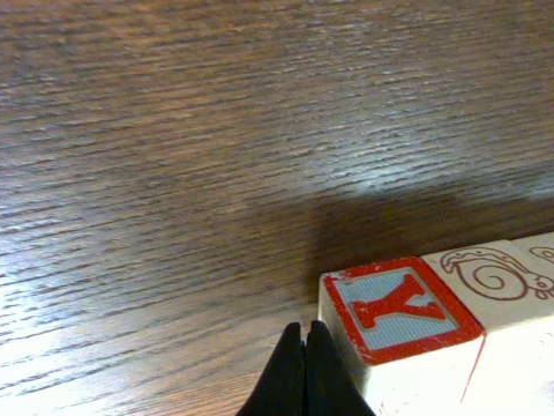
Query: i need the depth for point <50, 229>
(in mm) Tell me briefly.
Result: Somewhere near 78 millimetres.
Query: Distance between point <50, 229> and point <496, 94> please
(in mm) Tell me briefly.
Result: Roughly 102 millimetres in a straight line.
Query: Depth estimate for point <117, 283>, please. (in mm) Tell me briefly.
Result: About 88 millimetres.
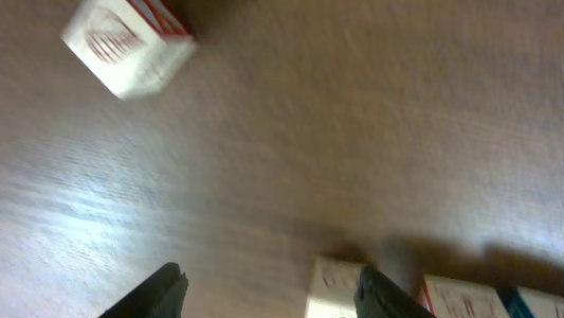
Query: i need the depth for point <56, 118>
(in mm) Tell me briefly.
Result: Somewhere near 174 millimetres.
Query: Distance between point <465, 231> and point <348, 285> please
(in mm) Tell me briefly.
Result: Roughly 56 millimetres in a straight line.
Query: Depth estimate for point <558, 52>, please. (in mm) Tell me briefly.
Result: About 123 millimetres.
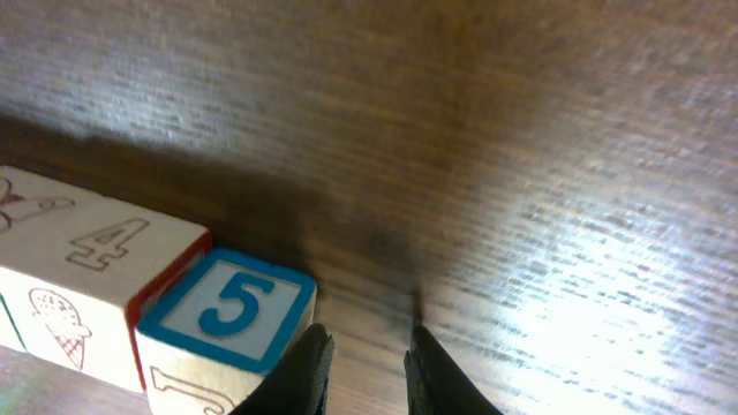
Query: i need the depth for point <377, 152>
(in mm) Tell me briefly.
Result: Somewhere near 77 millimetres.
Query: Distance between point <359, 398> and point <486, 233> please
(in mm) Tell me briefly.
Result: Roughly 72 millimetres in a straight line.
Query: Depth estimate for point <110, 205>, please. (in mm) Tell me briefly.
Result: About 96 millimetres.
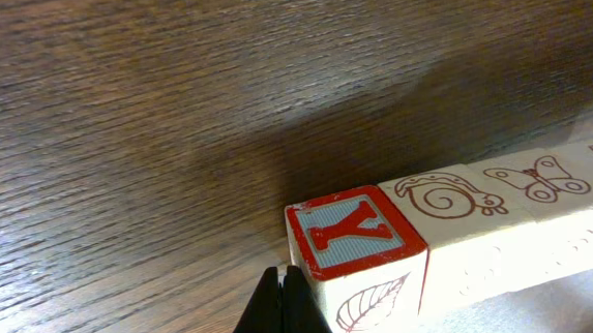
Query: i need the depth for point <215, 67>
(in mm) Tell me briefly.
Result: Somewhere near 76 millimetres.
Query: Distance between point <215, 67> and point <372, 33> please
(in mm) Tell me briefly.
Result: Roughly 41 millimetres in a straight line.
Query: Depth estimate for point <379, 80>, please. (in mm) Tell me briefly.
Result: About 95 millimetres.
